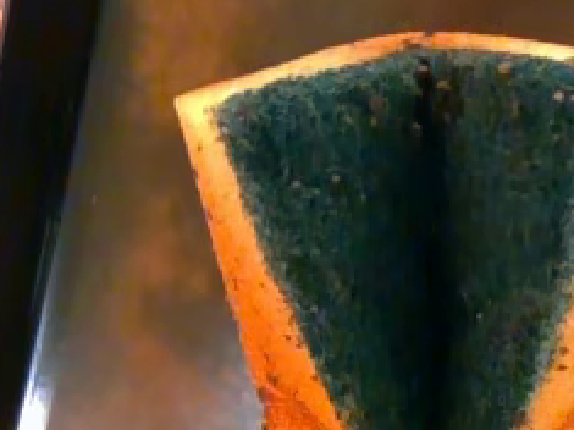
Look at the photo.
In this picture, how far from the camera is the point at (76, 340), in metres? 0.258 m.
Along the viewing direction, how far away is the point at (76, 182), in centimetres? 25.2 cm.
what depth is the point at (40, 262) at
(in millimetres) 252 mm.
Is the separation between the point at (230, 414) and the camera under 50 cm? Yes.
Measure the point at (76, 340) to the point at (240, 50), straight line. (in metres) 0.102 m.
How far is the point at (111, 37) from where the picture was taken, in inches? 9.6 in.
